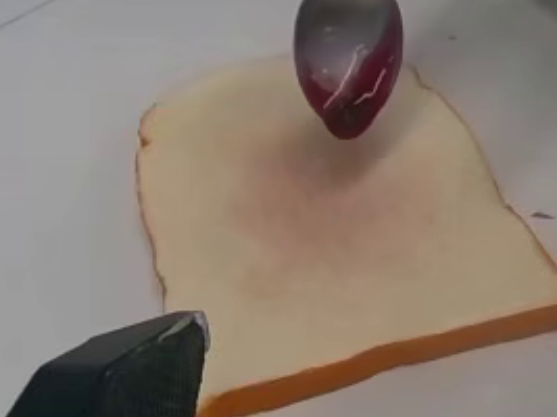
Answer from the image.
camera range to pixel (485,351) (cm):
21
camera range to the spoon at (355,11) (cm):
24
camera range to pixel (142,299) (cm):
23
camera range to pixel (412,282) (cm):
22
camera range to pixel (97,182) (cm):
26
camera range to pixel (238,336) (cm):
22
